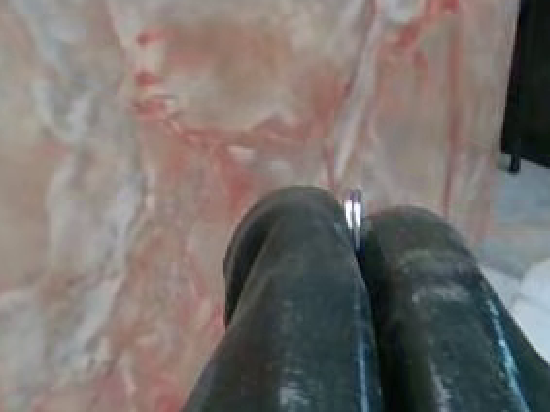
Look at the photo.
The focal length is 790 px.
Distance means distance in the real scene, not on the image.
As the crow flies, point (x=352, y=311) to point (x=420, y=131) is 72 centimetres.
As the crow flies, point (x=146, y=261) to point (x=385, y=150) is 30 centimetres.
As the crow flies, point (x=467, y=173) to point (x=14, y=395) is 61 centimetres.
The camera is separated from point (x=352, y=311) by 7 centimetres.
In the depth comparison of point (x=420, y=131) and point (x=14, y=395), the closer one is point (x=14, y=395).
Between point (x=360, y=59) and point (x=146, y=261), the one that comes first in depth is point (x=146, y=261).
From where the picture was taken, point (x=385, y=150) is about 72 centimetres away.
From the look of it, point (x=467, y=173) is 91 centimetres from the camera.
